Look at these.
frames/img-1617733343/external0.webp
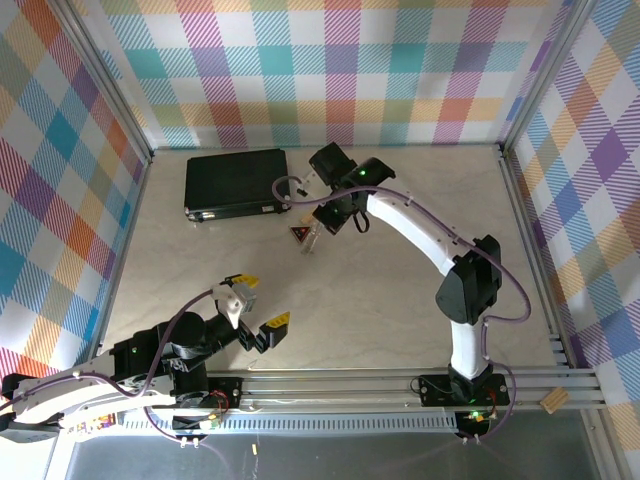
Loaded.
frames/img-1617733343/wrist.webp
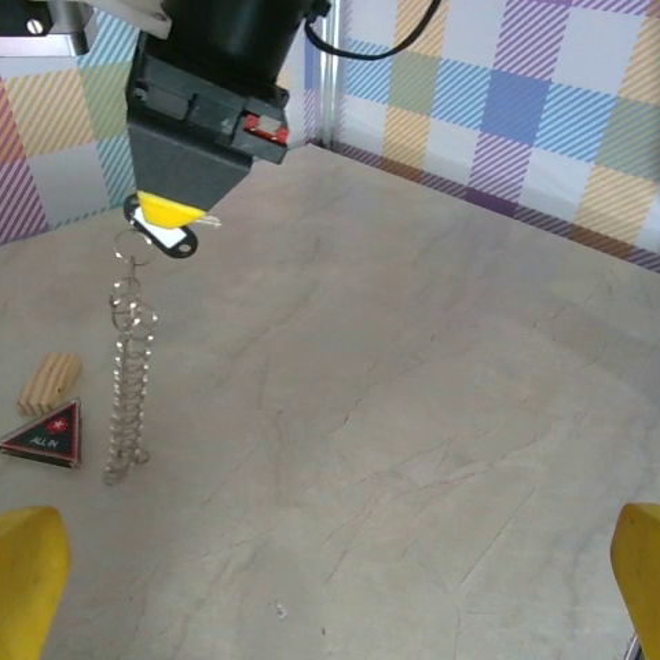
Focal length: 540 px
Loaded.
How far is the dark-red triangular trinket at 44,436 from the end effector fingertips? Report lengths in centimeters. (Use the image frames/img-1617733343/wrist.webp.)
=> around 37.9 centimetres
